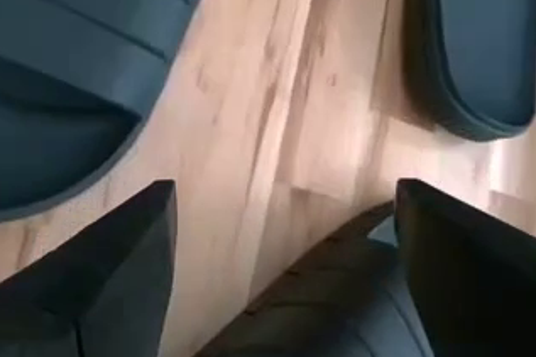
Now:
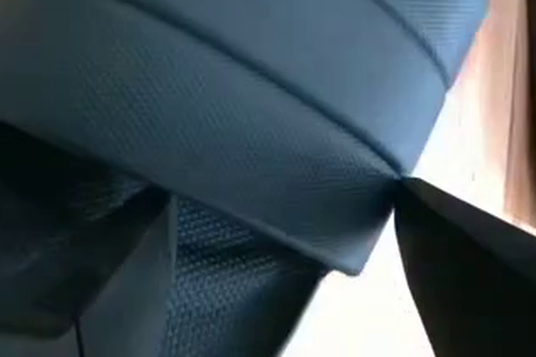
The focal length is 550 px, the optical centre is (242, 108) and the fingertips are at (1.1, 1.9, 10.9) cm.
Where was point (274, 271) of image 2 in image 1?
[105, 122]
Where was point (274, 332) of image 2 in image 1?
[108, 156]
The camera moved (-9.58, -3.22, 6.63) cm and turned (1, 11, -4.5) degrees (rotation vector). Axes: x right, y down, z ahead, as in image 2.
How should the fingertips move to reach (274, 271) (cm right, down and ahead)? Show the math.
Same point in image 1: (105, 122)
Lens distortion: small
Without the rotation = (105, 122) rotated by (-1, -11, 4.5) degrees = (-15, 117)
Shift in x = -15 - 274 = -289 px
Pixels from centre = -15 - 242 = -257 px
Depth = (focal length * move right - pixels from centre * move ahead) / shift = (550 * (-9.58) - (-257) * 6.63) / (-289) = (-5269 - (-1703.91)) / (-289) = -3565.09 / (-289) = 12.3 cm
Right of the camera = (x - centre x) * depth / focal length = (274 - 242) * 12.3 / 550 = 0.7 cm
Down from the camera = (y - centre y) * depth / focal length = (271 - 108) * 12.3 / 550 = 3.6 cm
Offset = (right, down, depth) - fingertips = (0.7, 3.6, 12.3) - (1.1, 1.9, 10.9) = (-0.4, 1.7, 1.4) cm
Is that point where the fingertips would close? no
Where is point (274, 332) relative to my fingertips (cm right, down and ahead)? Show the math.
Same point in image 1: (108, 156)
Lens distortion: small
Without the rotation = (108, 156) rotated by (-1, -11, 4.5) degrees = (-15, 154)
Shift in x = -15 - 274 = -289 px
Pixels from centre = -15 - 242 = -257 px
Depth = (focal length * move right - pixels from centre * move ahead) / shift = (550 * (-9.58) - (-257) * 6.63) / (-289) = (-5269 - (-1703.91)) / (-289) = -3565.09 / (-289) = 12.3 cm
Right of the camera = (x - centre x) * depth / focal length = (274 - 242) * 12.3 / 550 = 0.7 cm
Down from the camera = (y - centre y) * depth / focal length = (332 - 108) * 12.3 / 550 = 5.0 cm
Offset = (right, down, depth) - fingertips = (0.7, 5.0, 12.3) - (1.1, 1.9, 10.9) = (-0.4, 3.1, 1.4) cm
Is that point where the fingertips would close? no
